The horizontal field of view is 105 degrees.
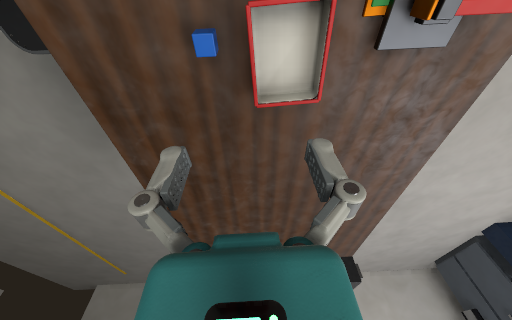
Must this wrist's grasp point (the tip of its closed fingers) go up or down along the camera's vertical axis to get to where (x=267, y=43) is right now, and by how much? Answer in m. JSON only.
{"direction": "up", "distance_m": 0.162}

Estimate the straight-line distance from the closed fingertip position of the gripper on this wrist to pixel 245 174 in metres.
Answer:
0.37

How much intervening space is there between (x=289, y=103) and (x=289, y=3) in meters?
0.13

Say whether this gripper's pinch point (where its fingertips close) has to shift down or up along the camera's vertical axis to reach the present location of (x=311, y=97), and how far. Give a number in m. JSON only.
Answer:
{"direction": "up", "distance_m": 0.095}

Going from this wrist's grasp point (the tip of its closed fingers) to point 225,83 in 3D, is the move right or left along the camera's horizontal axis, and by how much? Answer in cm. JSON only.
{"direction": "left", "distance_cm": 4.5}

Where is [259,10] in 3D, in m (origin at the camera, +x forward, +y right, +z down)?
(0.259, 0.005, -0.195)

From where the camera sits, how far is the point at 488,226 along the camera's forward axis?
2.63 m

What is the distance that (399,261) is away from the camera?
11.356ft

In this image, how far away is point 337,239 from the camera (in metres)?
0.76

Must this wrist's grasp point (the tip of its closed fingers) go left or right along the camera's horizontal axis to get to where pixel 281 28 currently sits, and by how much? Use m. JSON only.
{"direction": "right", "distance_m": 0.040}

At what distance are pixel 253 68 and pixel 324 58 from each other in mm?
98

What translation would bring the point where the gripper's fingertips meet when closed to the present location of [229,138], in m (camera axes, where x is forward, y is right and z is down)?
(0.286, -0.049, -0.039)

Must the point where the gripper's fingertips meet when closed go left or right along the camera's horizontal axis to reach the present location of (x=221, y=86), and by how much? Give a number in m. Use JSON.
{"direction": "left", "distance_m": 0.052}

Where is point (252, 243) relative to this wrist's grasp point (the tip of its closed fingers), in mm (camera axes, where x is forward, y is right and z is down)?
(-57, 4, 32)

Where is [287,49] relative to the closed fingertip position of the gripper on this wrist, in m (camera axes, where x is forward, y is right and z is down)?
(0.172, 0.051, -0.157)

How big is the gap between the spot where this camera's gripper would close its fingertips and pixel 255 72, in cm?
20.2

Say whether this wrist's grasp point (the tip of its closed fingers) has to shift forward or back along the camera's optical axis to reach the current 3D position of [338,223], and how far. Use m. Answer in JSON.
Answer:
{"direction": "back", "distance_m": 0.040}

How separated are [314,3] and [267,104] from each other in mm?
140

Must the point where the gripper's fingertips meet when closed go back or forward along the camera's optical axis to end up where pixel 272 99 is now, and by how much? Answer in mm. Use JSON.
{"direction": "forward", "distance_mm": 205}

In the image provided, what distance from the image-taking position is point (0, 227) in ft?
7.30
